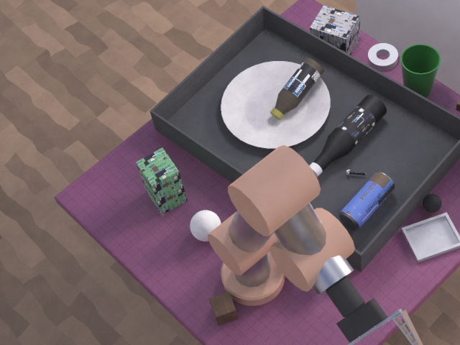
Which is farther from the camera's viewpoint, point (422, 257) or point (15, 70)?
point (15, 70)

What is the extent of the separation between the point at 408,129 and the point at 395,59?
7.63 inches

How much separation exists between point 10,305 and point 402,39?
4.746 feet

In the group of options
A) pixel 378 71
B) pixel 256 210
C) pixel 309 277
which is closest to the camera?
pixel 256 210

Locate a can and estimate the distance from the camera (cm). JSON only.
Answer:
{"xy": [366, 200], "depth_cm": 185.9}

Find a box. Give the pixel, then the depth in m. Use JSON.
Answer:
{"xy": [162, 181], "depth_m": 1.868}

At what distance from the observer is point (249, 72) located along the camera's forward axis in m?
2.127

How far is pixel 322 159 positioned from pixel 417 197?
22.1 cm

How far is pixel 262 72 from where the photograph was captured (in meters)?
2.127

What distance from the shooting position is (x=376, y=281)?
5.961ft

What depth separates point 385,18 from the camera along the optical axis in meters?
2.450

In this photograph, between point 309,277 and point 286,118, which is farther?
point 286,118

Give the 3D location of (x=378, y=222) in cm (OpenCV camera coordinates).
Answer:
(31.6, 10.6, 188.7)

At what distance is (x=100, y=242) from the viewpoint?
6.385 feet

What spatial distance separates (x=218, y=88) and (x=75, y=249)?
0.984 m

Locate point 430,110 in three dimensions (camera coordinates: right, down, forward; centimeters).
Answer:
(44.6, -13.8, 197.2)

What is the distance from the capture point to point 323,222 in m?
1.501

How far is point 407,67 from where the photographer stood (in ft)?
6.694

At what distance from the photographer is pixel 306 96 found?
82.07 inches
